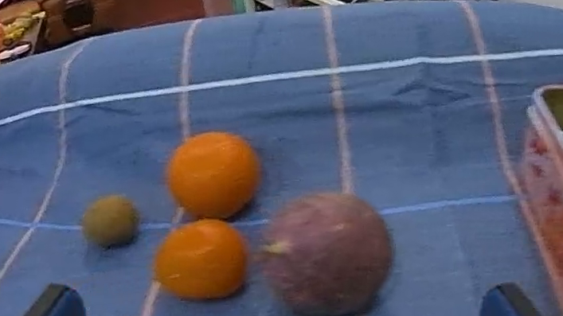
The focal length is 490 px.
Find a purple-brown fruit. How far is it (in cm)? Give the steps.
Position in the image: (326, 244)
Opposite edges: (264, 233), (387, 275)
Apparent span = sqrt((387 - 264)**2 + (275 - 233)**2) = 130 px
Actual span ~ 4.8 cm
Distance = focal length * actual span / apparent span = 490 * 4.8 / 130 = 18.1 cm
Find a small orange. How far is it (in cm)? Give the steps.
Position in the image: (198, 262)
Opposite edges: (154, 259), (246, 259)
Apparent span = 246 - 154 = 92 px
Actual span ~ 3.9 cm
Distance = focal length * actual span / apparent span = 490 * 3.9 / 92 = 20.8 cm
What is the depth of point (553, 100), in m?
0.223
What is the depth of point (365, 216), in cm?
17.6
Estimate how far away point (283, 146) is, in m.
0.271
